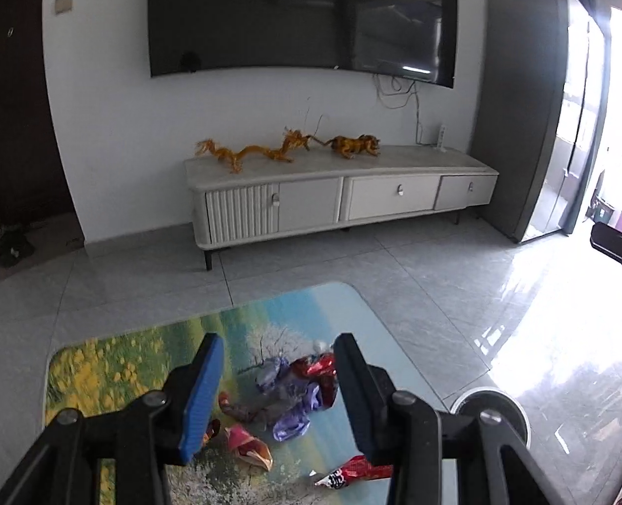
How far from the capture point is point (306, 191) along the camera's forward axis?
4.077 feet

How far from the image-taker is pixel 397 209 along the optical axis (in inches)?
60.23

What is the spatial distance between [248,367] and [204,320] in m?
0.119

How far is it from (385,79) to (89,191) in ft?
5.156

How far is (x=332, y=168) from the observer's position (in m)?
1.260

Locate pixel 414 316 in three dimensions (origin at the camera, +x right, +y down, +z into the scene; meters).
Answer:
(0.424, 0.254, 1.164)

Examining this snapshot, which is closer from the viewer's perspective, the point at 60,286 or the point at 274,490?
the point at 274,490

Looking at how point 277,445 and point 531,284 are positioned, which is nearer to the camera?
point 277,445

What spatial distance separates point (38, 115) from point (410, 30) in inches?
85.90

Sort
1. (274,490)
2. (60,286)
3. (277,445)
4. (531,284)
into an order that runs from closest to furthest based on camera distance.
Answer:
(274,490) → (277,445) → (60,286) → (531,284)

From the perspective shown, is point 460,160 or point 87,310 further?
point 460,160

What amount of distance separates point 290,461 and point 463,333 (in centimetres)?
102.0

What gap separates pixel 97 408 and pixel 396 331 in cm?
100.2

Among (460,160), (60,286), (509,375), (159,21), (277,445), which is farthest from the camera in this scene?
(460,160)

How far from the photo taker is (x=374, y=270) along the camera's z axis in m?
1.372

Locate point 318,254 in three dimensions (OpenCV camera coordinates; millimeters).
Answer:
(36, 12, 1435)

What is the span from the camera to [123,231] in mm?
1300

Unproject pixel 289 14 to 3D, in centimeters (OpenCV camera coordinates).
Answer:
(-5.6, -98.7, 97.6)

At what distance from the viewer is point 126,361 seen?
1.290ft

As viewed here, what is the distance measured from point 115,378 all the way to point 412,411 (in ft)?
1.504

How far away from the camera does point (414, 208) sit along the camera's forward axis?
157.6 cm

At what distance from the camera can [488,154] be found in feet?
5.785

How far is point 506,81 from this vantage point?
1435 mm
